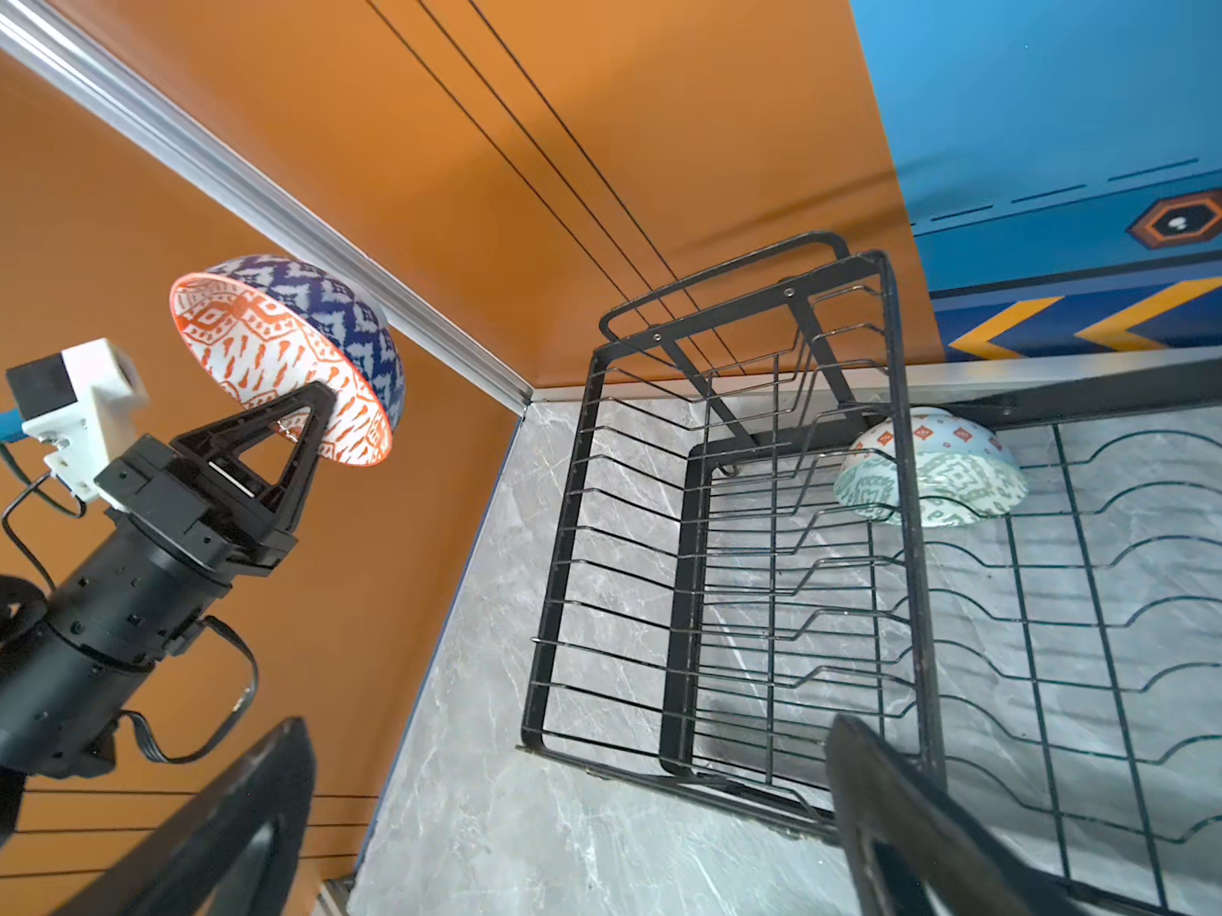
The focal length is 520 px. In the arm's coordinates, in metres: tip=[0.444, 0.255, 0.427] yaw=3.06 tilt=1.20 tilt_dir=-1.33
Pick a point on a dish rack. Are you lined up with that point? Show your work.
Dish rack: pixel (1080, 649)
Spot straight below the gripper: (935, 812)
Gap right in the picture ~ 0.112 m
Gap up in the picture ~ 0.078 m
Picture right, in the arm's axes = (cos(yaw), sin(yaw)) = (cos(3.06), sin(3.06)) = (-0.997, 0.082)
Picture up, in the arm's axes = (-sin(yaw), cos(yaw)) = (-0.082, -0.997)
Move = gap right * picture right + gap up * picture up = 0.112 * (-0.997, 0.082) + 0.078 * (-0.082, -0.997) = (-0.118, -0.069) m
New position = tip + move = (0.444, 0.255) + (-0.118, -0.069) = (0.326, 0.186) m
Length of the move = sqrt((-0.118)**2 + (-0.069)**2) = 0.137 m
Lined up (within 0.02 m)? 0.137 >= 0.02, so no
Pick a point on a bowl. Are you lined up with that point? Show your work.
Bowl: pixel (320, 335)
Spot straight below the gripper: (935, 812)
Gap right in the picture ~ -0.120 m
Gap up in the picture ~ 0.161 m
Picture right, in the arm's axes = (cos(yaw), sin(yaw)) = (cos(3.06), sin(3.06)) = (-0.997, 0.082)
Picture up, in the arm's axes = (-sin(yaw), cos(yaw)) = (-0.082, -0.997)
Move = gap right * picture right + gap up * picture up = -0.120 * (-0.997, 0.082) + 0.161 * (-0.082, -0.997) = (0.106, -0.170) m
New position = tip + move = (0.444, 0.255) + (0.106, -0.170) = (0.550, 0.085) m
Length of the move = sqrt(0.106**2 + (-0.170)**2) = 0.200 m
Lined up (within 0.02 m)? 0.200 >= 0.02, so no
